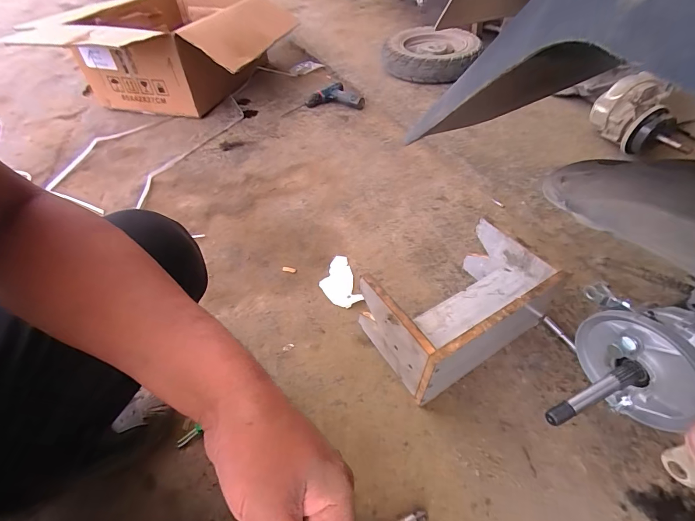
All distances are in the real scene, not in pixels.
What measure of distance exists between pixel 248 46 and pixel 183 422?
1.182 metres

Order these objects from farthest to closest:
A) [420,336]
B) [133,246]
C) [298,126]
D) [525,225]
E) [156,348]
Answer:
[298,126], [525,225], [420,336], [133,246], [156,348]

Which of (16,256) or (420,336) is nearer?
(16,256)

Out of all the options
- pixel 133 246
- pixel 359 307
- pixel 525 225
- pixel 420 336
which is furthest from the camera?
pixel 525 225

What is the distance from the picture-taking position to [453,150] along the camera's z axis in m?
1.078

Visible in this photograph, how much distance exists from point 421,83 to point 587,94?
1.916 ft

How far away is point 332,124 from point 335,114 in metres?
0.077

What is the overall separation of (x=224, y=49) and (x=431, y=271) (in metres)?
1.085

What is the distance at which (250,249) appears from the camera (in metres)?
0.830

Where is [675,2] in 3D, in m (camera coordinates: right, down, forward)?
(0.121, -0.095, 0.126)

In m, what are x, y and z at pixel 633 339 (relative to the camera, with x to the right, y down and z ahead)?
(0.304, 0.084, 0.363)

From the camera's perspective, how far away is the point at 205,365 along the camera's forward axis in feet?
0.737

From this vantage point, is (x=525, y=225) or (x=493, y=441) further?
(x=525, y=225)

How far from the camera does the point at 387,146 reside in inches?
45.06

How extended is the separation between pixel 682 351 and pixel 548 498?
0.302m

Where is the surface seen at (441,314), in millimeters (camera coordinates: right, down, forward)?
(165, 94, 598)

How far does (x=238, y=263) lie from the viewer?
0.798 meters

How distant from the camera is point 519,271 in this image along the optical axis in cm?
64.9

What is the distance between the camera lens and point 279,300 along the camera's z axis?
727 millimetres

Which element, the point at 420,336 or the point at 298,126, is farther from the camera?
the point at 298,126

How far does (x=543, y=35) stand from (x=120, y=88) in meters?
1.502

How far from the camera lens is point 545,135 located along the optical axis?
1108 mm

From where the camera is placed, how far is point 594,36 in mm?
163
